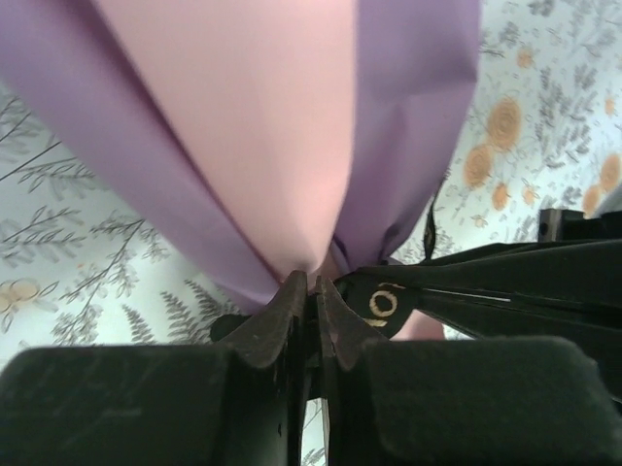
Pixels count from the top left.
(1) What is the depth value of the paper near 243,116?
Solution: 5.5 inches
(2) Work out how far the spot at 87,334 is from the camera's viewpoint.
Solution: 6.9 inches
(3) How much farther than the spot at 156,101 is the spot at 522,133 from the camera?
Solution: 6.9 inches
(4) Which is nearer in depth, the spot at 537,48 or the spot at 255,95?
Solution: the spot at 255,95
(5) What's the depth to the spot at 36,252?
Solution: 6.3 inches
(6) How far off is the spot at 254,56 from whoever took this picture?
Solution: 5.4 inches
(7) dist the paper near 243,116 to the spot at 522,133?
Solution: 10.1 inches
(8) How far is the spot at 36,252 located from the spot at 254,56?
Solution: 4.8 inches
